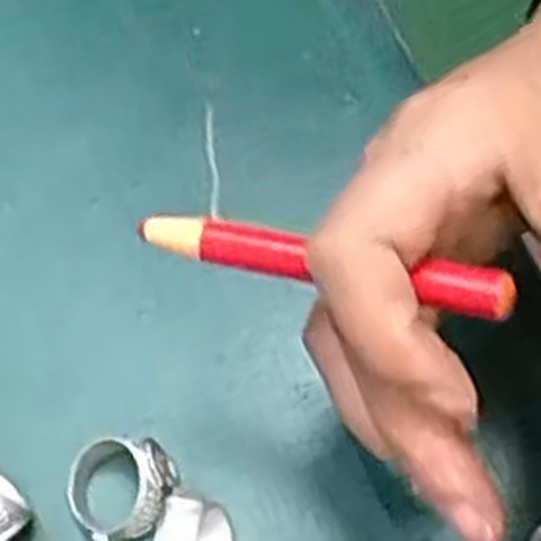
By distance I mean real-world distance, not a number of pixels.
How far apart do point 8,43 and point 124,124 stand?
1.71 inches

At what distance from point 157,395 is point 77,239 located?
51 millimetres

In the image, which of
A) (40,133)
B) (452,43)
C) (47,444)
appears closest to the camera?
(47,444)

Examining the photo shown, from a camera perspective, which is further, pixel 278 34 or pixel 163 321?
pixel 278 34

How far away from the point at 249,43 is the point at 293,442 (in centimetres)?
12.2

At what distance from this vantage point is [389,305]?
20.2cm

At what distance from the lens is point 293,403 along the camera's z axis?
0.296m

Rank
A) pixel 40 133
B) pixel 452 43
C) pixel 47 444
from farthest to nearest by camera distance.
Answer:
pixel 452 43 > pixel 40 133 > pixel 47 444

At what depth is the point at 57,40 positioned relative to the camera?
1.127 feet

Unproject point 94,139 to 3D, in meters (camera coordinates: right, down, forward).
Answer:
(-0.050, -0.037, 0.330)

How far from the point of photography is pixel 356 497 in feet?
0.938

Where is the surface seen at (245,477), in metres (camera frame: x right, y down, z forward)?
(-0.006, 0.051, 0.288)

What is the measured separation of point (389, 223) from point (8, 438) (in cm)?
13.3

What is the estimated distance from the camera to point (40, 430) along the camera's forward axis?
294 millimetres

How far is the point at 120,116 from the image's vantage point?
0.334m

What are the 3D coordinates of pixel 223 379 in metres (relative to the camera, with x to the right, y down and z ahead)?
(-0.012, 0.028, 0.300)

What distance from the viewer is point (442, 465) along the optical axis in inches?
8.35

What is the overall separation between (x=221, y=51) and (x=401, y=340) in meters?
0.164

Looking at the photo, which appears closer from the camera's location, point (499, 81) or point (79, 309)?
point (499, 81)

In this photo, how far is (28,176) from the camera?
325mm

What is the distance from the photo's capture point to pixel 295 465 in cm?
28.9

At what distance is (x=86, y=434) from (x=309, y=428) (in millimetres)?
56

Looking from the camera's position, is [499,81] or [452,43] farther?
[452,43]
